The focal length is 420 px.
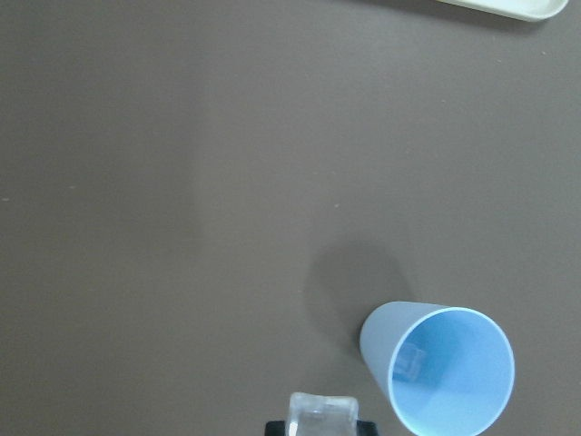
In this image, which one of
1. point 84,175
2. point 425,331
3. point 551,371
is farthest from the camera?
point 551,371

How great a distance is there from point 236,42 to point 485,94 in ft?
0.655

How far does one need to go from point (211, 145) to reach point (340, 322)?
15.9 centimetres

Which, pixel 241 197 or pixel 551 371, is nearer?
pixel 241 197

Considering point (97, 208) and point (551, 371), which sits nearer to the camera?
point (97, 208)

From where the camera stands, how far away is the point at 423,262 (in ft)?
1.067

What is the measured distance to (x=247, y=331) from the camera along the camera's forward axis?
30.1 centimetres

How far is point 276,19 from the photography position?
0.311 metres

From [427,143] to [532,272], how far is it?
0.446ft

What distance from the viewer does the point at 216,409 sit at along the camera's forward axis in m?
0.296

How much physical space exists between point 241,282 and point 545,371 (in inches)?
10.08

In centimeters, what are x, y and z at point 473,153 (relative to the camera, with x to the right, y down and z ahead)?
(14.5, -5.3, 33.5)

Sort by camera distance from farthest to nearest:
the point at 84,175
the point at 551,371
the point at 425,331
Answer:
the point at 551,371, the point at 425,331, the point at 84,175

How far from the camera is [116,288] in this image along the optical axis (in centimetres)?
28.8

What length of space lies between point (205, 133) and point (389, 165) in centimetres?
13.9

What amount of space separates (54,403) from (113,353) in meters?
0.049

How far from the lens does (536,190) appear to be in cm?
34.3

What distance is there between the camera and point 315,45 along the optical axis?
1.035ft

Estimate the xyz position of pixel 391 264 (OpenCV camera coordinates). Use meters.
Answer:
(0.077, 0.034, 0.321)

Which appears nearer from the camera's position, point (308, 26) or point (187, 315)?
point (187, 315)

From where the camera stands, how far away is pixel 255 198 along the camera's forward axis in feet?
1.000

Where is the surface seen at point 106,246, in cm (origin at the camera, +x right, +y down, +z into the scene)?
(-12.5, 1.8, 28.7)

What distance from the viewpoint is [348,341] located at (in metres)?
0.314
